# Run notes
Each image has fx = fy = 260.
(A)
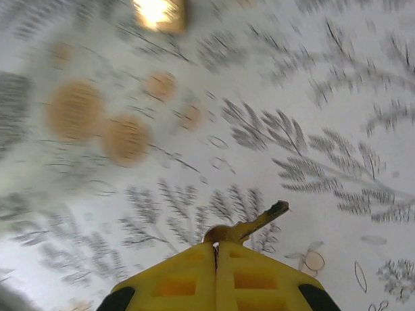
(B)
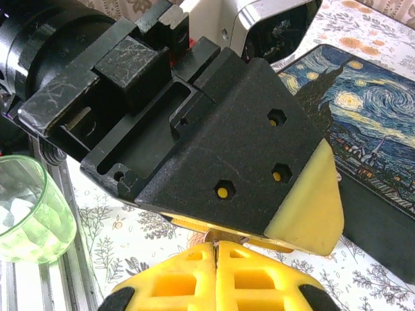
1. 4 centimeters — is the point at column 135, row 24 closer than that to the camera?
nope
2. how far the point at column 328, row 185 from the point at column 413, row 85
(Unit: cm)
30.9 centimeters
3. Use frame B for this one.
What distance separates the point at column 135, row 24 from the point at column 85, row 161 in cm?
4.4 centimeters
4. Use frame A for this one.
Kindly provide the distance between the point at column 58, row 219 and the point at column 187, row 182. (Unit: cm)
8.4 centimeters
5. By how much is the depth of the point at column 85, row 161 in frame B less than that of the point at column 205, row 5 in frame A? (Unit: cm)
7.9 centimeters
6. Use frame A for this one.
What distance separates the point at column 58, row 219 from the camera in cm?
16.0 centimeters
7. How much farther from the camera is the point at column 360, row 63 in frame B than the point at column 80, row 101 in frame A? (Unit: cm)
15.8 centimeters
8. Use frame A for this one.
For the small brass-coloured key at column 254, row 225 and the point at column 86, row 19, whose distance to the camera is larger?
the point at column 86, row 19
